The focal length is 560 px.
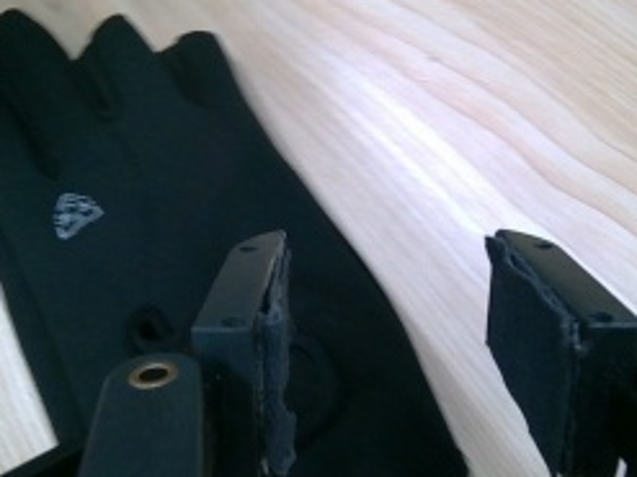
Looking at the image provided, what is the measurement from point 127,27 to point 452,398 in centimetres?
18.4

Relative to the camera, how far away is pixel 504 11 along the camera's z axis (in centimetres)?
23.0

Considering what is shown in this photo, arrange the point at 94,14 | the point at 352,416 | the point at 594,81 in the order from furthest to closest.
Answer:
the point at 94,14 > the point at 594,81 > the point at 352,416

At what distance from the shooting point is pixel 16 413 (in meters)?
0.177

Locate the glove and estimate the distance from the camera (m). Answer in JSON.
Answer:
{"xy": [145, 225], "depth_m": 0.179}

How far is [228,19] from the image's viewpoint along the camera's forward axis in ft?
0.803

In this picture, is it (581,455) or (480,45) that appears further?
(480,45)

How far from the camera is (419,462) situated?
15.1 cm

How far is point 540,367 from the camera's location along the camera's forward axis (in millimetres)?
81

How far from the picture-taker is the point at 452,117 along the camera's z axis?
0.209 m

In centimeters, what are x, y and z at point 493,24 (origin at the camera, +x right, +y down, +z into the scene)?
(7.2, -8.8, 22.7)

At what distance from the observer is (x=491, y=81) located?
214 millimetres

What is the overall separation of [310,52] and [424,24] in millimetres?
49

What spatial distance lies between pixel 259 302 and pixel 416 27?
0.615ft

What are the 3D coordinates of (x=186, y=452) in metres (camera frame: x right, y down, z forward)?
(-0.013, 0.021, 0.055)

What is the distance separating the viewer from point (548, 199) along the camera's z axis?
0.189 m

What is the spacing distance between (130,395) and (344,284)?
0.362 ft

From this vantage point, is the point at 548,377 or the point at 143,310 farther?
the point at 143,310
